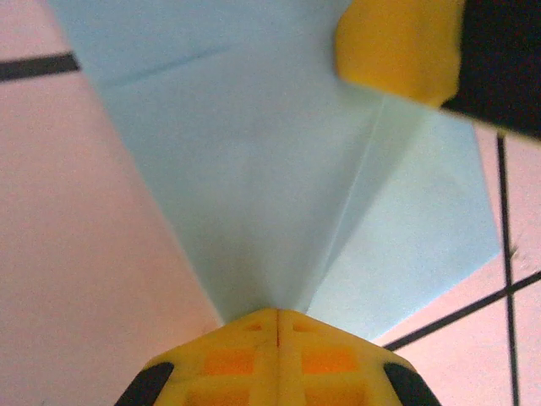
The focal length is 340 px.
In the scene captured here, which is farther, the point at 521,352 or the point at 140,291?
the point at 521,352

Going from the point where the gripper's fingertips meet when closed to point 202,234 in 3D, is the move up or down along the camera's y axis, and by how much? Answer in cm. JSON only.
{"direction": "up", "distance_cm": 2.7}

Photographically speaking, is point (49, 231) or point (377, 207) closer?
point (49, 231)

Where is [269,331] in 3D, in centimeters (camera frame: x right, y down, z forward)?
(0.0, 2.9, 7.7)

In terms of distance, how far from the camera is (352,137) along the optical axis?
0.094 metres

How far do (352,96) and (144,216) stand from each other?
0.063 meters

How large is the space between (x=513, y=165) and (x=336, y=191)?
2.81 inches

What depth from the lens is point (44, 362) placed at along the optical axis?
0.077 m

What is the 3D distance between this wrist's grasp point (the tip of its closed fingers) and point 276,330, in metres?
0.017

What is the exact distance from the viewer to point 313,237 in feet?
0.311

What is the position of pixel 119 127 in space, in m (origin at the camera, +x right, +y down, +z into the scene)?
(-0.033, -0.017, 0.074)

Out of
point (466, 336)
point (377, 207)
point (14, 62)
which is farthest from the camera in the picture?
point (466, 336)

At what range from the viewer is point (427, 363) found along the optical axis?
0.383 ft

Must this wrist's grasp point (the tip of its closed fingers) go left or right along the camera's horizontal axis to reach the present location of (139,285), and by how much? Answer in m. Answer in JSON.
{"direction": "left", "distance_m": 0.033}

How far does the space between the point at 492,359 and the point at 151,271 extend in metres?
0.132

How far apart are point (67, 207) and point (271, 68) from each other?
0.058m

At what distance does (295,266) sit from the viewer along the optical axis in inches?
3.71

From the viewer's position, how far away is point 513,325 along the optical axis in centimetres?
13.0

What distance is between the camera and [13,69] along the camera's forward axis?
0.067 meters

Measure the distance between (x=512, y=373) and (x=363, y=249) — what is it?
0.094 m

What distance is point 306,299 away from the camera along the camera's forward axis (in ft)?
0.319

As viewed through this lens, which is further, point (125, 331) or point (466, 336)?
point (466, 336)

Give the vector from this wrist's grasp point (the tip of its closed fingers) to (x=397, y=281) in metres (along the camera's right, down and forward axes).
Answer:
(0.040, -0.010, 0.014)

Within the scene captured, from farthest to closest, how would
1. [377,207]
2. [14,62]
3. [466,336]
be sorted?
[466,336] → [377,207] → [14,62]

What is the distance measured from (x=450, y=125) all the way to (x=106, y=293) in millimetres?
109

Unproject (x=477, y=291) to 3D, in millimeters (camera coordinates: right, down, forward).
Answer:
(76, 31, 120)

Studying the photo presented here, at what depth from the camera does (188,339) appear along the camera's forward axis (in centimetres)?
8.7
